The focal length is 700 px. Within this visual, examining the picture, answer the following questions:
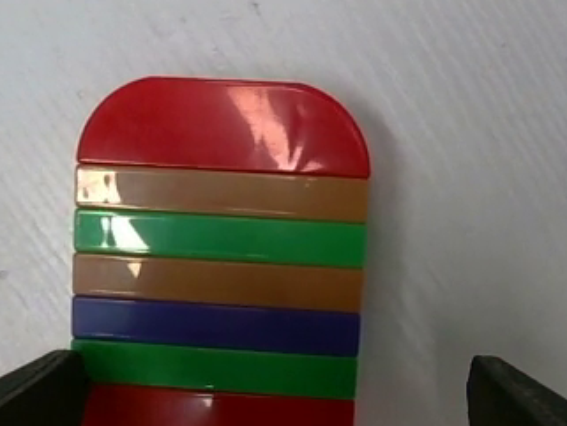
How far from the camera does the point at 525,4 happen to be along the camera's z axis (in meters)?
0.178

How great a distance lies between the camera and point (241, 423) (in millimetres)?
148

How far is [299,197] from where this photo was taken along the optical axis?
0.149 metres

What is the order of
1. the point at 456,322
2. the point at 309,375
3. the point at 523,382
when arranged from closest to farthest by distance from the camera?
the point at 523,382
the point at 309,375
the point at 456,322

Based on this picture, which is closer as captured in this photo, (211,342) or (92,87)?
(211,342)

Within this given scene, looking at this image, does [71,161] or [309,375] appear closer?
[309,375]

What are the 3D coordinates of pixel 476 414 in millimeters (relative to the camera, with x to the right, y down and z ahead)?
(40, 42, 140)

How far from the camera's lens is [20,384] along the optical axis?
0.399 feet

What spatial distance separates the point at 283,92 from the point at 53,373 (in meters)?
0.074

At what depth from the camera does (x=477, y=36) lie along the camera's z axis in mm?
179

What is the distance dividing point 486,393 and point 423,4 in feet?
0.327

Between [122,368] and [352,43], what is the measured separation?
9.8 centimetres

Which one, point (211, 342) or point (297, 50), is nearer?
point (211, 342)

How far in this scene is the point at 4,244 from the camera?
0.186 m

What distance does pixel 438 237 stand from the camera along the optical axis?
7.01 inches

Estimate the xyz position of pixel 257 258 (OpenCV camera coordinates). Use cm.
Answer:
(-0.6, 1.0, 14.9)

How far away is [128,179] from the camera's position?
15.2 cm

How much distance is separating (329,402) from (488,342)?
52 millimetres

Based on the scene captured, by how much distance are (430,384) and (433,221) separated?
4.2cm

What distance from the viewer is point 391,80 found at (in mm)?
180

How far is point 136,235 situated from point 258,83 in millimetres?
42

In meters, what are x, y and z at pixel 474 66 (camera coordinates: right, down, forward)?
(0.048, -0.037, 0.179)

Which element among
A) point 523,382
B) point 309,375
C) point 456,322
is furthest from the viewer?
point 456,322
